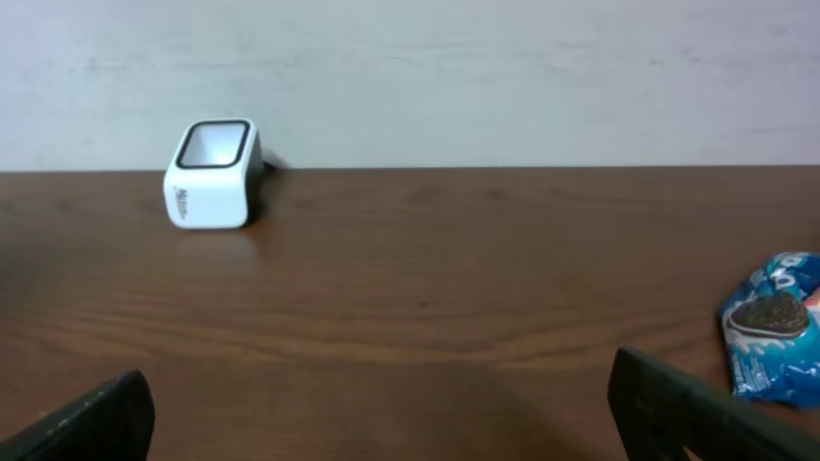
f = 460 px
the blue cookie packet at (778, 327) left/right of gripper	Right.
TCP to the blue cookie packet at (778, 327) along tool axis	0.17 metres.
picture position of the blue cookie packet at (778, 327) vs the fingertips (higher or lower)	Higher.
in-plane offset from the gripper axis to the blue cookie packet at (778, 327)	Right: 0.26 metres; down: 0.10 metres.
